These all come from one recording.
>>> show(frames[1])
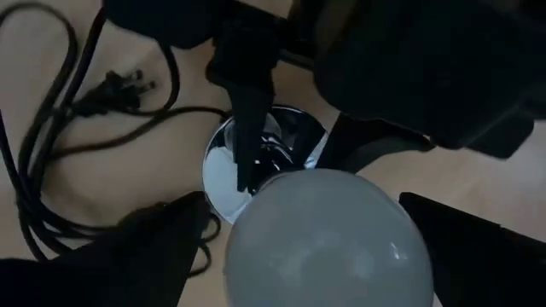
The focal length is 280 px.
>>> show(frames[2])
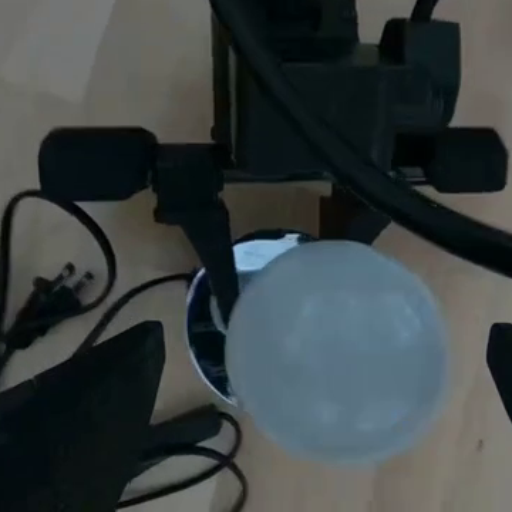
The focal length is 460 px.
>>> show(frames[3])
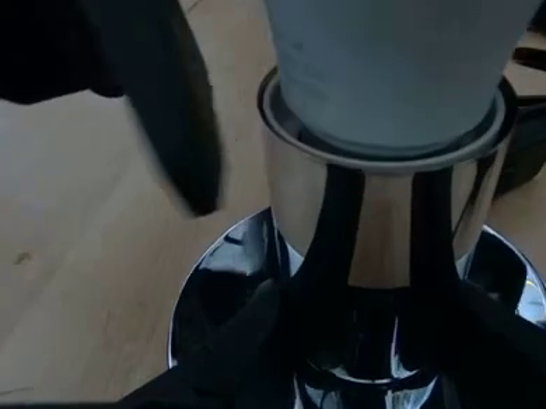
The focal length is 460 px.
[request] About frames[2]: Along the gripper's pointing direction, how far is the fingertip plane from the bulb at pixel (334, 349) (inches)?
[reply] Looks like 0.4 inches.
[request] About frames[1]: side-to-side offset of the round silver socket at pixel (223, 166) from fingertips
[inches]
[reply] Close to 1.9 inches left.
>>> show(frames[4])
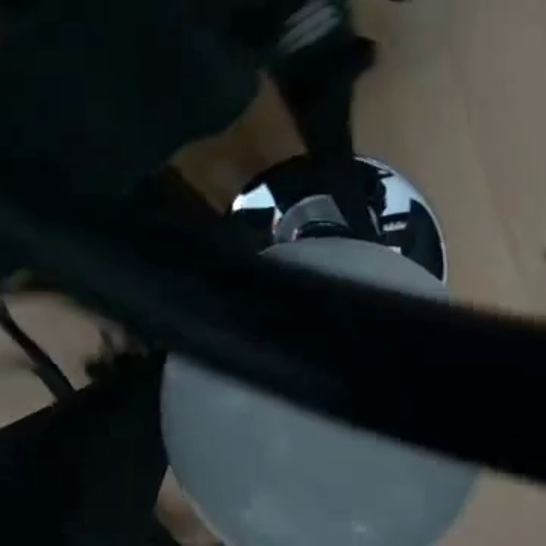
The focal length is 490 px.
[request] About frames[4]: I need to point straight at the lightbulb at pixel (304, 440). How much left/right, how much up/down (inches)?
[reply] Just 0.4 inches left and 0.0 inches down.
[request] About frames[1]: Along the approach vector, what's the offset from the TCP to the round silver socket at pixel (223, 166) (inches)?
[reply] About 3.6 inches, forward only.
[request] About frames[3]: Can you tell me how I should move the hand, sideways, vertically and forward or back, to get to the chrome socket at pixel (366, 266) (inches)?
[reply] That's 0.1 inches left, 0.9 inches up and 1.0 inches back.
